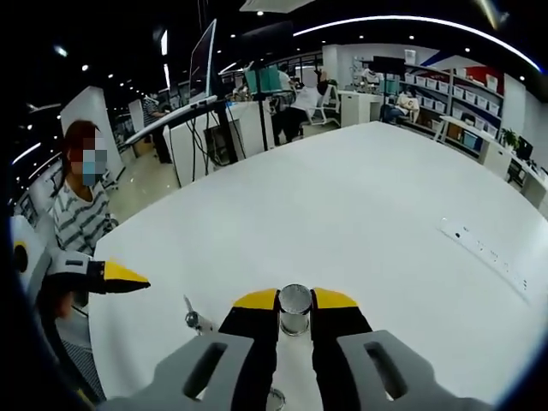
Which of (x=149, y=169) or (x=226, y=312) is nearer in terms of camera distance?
(x=226, y=312)

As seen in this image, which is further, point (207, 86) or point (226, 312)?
point (207, 86)

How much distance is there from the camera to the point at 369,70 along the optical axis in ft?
9.563

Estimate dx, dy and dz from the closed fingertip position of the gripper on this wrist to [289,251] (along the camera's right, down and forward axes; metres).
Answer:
(0.002, -0.010, 0.095)

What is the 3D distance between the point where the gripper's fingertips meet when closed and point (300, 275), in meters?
0.070

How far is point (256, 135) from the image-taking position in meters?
1.840

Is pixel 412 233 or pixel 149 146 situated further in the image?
pixel 149 146

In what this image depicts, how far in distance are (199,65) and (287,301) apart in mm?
639

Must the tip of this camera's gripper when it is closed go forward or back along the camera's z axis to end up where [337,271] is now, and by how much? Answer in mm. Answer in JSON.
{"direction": "forward", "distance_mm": 65}

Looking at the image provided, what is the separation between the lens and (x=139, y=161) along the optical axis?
11.209ft

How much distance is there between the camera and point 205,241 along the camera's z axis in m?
0.244

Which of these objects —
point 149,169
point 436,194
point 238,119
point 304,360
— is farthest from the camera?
point 149,169

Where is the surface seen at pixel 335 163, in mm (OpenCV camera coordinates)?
(114, -106, 395)

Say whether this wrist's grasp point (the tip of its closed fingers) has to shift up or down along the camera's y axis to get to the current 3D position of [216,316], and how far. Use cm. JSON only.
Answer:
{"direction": "down", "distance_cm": 5.1}

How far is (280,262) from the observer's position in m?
0.209

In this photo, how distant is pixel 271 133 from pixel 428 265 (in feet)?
6.789

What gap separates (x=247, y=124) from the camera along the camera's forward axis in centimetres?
174.1

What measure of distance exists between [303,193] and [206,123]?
1710mm

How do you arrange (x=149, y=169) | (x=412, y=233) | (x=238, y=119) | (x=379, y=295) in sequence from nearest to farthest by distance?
1. (x=379, y=295)
2. (x=412, y=233)
3. (x=238, y=119)
4. (x=149, y=169)

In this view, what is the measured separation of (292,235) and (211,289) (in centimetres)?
12.4

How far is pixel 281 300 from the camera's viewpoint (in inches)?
3.82

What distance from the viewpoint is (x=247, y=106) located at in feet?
5.327

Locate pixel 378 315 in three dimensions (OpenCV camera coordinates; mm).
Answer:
(94, 107, 142)

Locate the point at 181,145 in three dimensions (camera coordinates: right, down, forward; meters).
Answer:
(-1.043, -0.645, 1.523)

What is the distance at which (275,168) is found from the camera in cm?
39.8

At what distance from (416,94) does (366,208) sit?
526.8 cm

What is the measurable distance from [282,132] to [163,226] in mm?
2169
